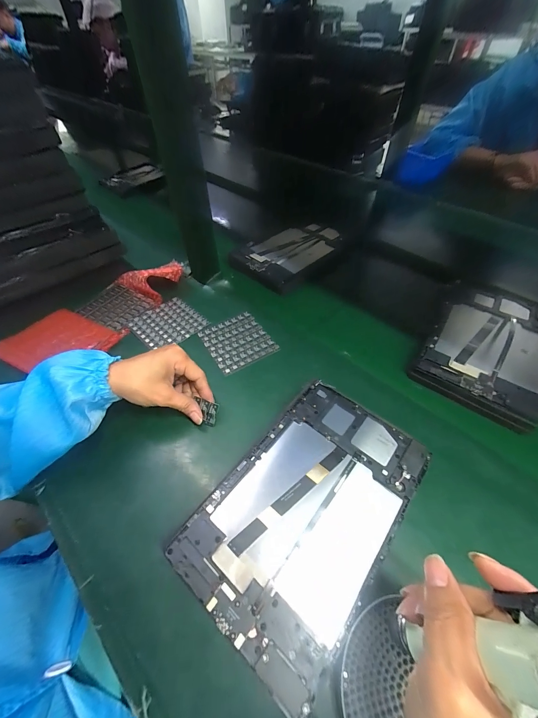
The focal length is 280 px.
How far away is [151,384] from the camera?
0.305 m

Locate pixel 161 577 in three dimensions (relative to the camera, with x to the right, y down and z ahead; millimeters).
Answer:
(-99, 200, 254)

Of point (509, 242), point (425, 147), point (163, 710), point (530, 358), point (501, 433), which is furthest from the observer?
point (425, 147)

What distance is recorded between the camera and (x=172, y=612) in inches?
9.28

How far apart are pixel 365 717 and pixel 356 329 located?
40.4cm

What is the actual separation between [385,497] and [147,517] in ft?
0.811

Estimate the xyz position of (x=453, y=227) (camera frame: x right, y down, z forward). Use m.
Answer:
(0.487, -0.347, 0.730)

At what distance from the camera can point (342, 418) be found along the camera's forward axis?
1.058 ft

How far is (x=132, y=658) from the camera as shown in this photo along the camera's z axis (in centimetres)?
22.0

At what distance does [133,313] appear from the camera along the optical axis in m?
0.476

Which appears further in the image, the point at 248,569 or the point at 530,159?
the point at 530,159

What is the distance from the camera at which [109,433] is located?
1.123 feet

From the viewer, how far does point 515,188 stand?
0.808m

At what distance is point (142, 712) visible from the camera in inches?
7.97

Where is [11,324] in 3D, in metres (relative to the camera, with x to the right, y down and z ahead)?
(-0.418, -0.056, 0.451)

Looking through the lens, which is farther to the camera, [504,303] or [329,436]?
[504,303]

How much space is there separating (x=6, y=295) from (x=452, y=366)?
68.0 centimetres

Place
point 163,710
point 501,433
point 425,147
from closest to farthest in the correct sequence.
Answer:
point 163,710
point 501,433
point 425,147

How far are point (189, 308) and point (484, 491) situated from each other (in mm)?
476

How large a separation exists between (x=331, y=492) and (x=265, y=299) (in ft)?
1.128

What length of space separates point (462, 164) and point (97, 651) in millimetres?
1296

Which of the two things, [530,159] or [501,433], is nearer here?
[501,433]

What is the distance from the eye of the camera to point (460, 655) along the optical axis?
13.3 cm
